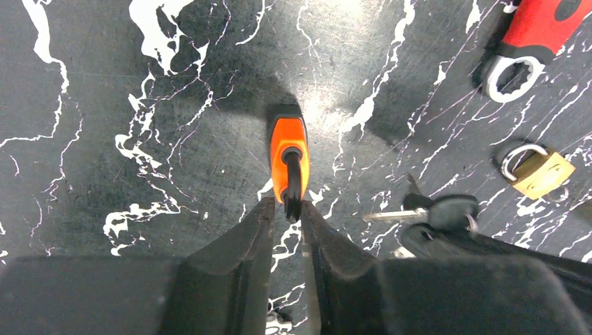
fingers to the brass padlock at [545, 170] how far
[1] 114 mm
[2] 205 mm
[2]
